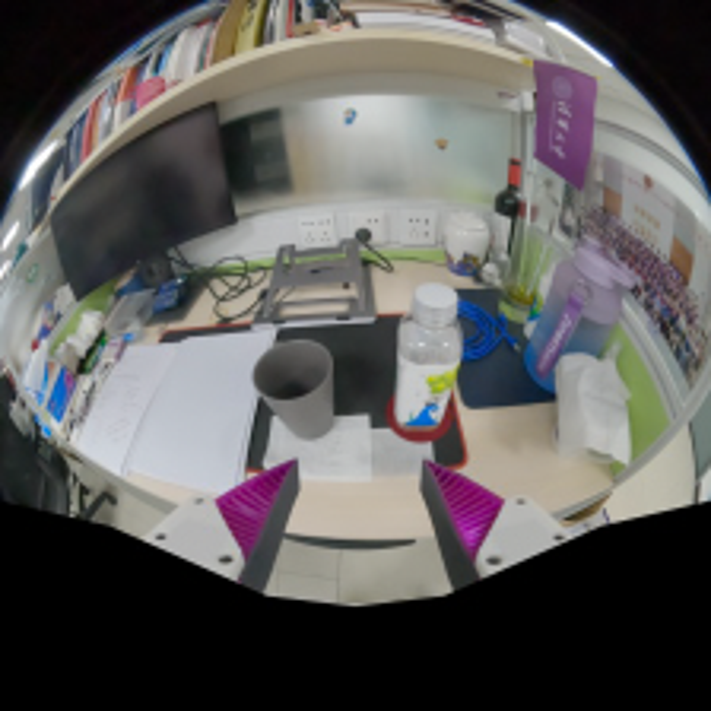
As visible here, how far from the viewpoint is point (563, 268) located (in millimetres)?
258

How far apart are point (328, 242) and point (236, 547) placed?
24.30 inches

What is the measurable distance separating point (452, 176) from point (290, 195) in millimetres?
367

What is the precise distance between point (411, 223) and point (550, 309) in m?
0.37

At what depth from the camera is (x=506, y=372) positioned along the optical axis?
1.227 feet

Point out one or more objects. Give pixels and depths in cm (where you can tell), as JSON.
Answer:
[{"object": "clear plastic bottle", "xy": [426, 350]}, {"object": "dark monitor", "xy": [144, 192]}, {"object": "purple-and-white banner", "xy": [566, 144]}, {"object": "grey cup", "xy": [296, 385], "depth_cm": 34.0}, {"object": "blue box", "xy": [169, 296], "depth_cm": 55.1}]

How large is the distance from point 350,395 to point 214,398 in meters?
0.21

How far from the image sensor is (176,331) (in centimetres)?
51.1

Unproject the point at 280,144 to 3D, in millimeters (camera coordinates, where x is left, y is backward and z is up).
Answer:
(164, -449, 450)

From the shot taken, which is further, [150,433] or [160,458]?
[150,433]

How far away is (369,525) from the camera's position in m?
0.25

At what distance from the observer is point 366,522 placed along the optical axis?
253 mm

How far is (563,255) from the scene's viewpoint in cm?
34.2

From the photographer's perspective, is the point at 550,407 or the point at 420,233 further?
the point at 420,233

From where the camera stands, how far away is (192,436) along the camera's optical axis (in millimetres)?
329

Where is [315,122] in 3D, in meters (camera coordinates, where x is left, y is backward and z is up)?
(0.086, -0.414, 0.480)

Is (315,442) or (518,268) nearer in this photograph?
(315,442)

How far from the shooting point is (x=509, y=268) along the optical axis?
459 mm
